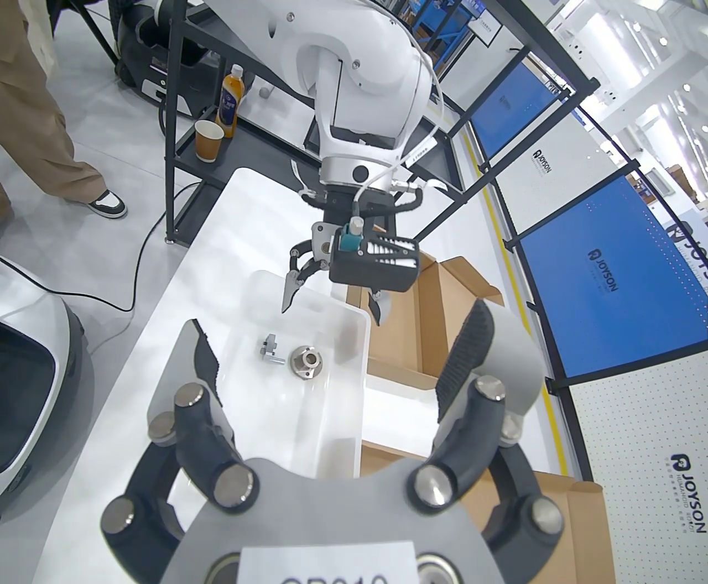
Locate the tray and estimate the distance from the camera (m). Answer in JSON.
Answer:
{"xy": [333, 421], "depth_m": 0.397}

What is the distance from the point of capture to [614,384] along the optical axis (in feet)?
4.624

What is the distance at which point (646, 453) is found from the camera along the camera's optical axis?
119.3 centimetres

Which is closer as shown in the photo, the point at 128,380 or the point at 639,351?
the point at 128,380

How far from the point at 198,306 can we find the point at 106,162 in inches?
40.17

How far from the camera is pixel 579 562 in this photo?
360 mm

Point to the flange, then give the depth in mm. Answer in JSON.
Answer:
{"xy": [306, 361], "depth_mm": 415}

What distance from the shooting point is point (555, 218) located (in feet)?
6.257

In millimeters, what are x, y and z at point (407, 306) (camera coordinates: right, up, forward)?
(119, -23, 603)

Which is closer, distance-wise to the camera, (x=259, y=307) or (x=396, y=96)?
(x=396, y=96)

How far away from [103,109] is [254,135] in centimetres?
83.9

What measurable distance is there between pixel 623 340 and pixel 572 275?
19.27 inches

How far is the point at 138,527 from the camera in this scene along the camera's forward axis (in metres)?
0.058

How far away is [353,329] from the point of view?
44.9 cm

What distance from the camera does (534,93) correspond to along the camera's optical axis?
2.112 meters

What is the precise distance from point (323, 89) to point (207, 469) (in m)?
0.277

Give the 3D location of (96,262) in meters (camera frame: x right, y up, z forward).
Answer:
(-0.811, 0.114, 0.788)

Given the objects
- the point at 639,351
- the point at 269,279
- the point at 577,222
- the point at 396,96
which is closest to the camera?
the point at 396,96

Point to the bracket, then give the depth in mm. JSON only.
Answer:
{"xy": [271, 350], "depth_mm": 403}

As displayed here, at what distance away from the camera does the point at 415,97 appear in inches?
8.93
